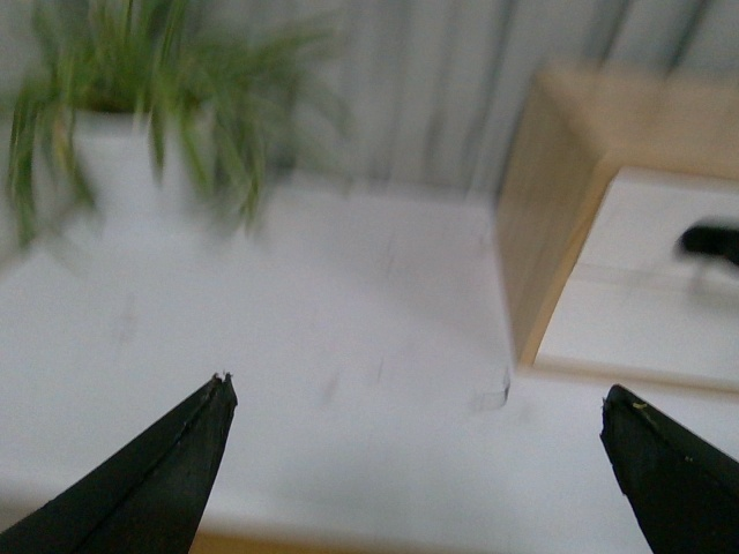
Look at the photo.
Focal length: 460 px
| which farther the spot at pixel (132, 373) vs the handle seen at (709, 242) | the spot at pixel (132, 373) |
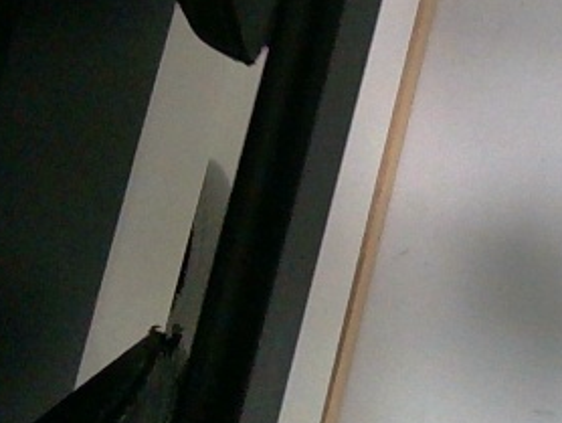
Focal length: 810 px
| which farther the spot at pixel (548, 375) vs the spot at pixel (306, 239) | the spot at pixel (548, 375) |
